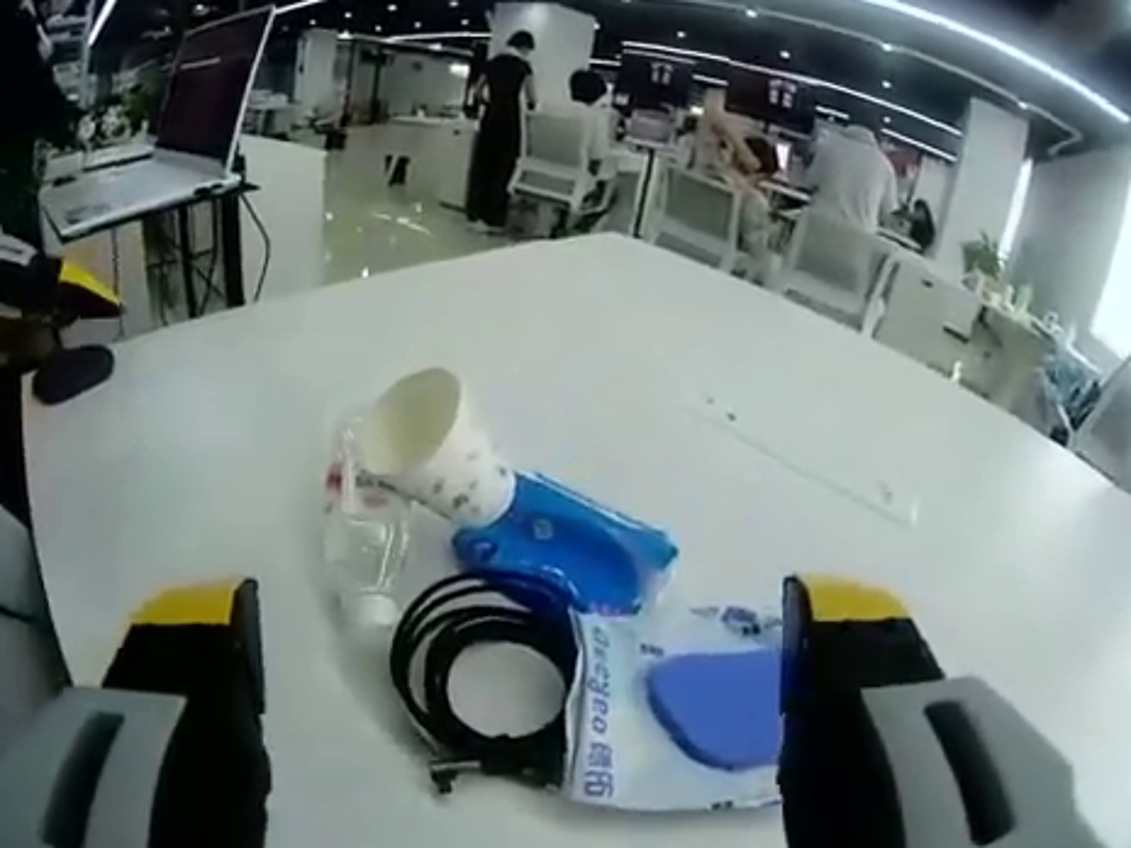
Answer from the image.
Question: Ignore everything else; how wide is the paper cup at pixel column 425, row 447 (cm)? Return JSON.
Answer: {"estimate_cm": 5.8}

